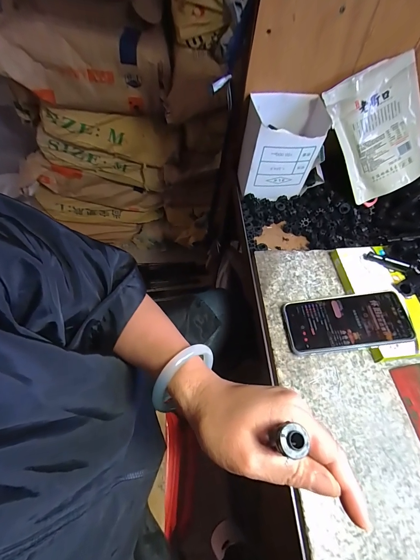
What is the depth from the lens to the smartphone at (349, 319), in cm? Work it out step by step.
Edge pixels: (284, 330), (407, 314)
Actual span across the line of sight: about 16.7 cm
Span in the image = sqrt((407 - 284)^2 + (330 - 314)^2) = 124 px
Focal length: about 270 px
Distance = focal length * actual span / span in the image = 270 * 16.7 / 124 = 36.4 cm
